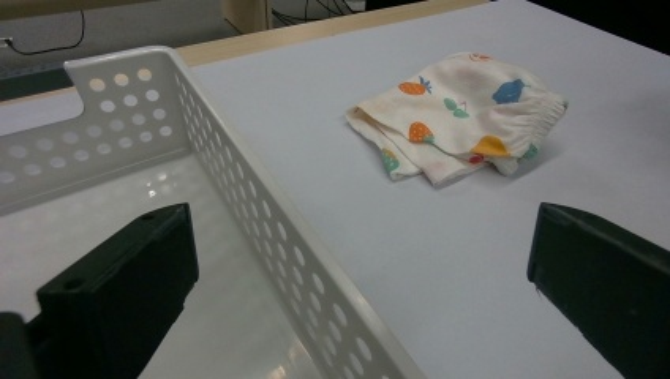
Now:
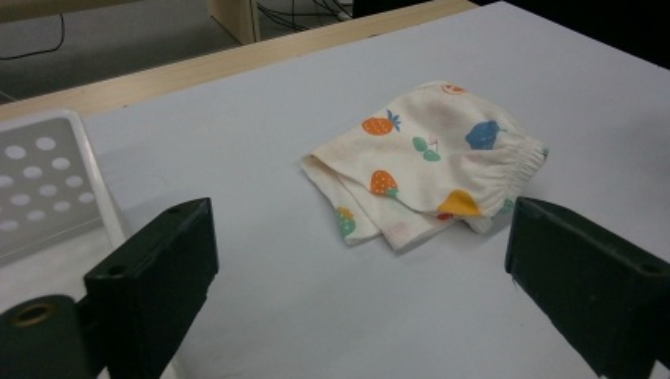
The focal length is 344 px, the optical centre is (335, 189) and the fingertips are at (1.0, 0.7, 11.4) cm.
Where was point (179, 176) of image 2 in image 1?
[236, 124]
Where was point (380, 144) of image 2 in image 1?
[415, 102]
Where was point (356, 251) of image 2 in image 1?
[400, 185]
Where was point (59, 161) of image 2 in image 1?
[150, 93]
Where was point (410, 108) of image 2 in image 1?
[440, 74]
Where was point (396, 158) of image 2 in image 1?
[430, 114]
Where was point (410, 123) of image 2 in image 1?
[440, 88]
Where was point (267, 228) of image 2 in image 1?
[320, 165]
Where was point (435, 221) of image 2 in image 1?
[467, 164]
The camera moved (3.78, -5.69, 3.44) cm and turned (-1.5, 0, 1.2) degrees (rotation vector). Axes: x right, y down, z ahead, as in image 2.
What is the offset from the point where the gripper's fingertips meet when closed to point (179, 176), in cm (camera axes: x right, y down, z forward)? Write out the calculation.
In image 1: (236, 124)
Lens distortion: small
Corrected for the turn = (236, 124) rotated by (1.5, 0, -1.2) degrees = (234, 117)
Shift in y = 117 - 176 = -59 px
Pixels from centre = 117 - 189 = -72 px
Depth = (focal length * move down - pixels from centre * move ahead) / shift = (344 * (-5.69) - (-72) * 3.44) / (-59) = (-1957.36 - (-247.68)) / (-59) = -1709.68 / (-59) = 29.0 cm
Right of the camera = (x - centre x) * depth / focal length = (179 - 335) * 29.0 / 344 = -13.2 cm
Down from the camera = (y - centre y) * depth / focal length = (176 - 189) * 29.0 / 344 = -1.1 cm
From the fingertips = (right, down, depth) - fingertips = (-13.2, -1.1, 29.0) - (1.0, 0.7, 11.4) = (-14.2, -1.8, 17.6) cm
Between the fingers? no
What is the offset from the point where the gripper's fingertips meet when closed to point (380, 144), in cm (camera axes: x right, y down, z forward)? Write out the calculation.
In image 1: (415, 102)
Lens distortion: small
Corrected for the turn = (415, 102) rotated by (1.5, 0, -1.2) degrees = (414, 91)
Shift in y = 91 - 144 = -53 px
Pixels from centre = 91 - 189 = -98 px
Depth = (focal length * move down - pixels from centre * move ahead) / shift = (344 * (-5.69) - (-98) * 3.44) / (-53) = (-1957.36 - (-337.12)) / (-53) = -1620.24 / (-53) = 30.6 cm
Right of the camera = (x - centre x) * depth / focal length = (380 - 335) * 30.6 / 344 = 4.0 cm
Down from the camera = (y - centre y) * depth / focal length = (144 - 189) * 30.6 / 344 = -4.0 cm
From the fingertips = (right, down, depth) - fingertips = (4.0, -4.0, 30.6) - (1.0, 0.7, 11.4) = (3.0, -4.7, 19.2) cm
Between the fingers? no
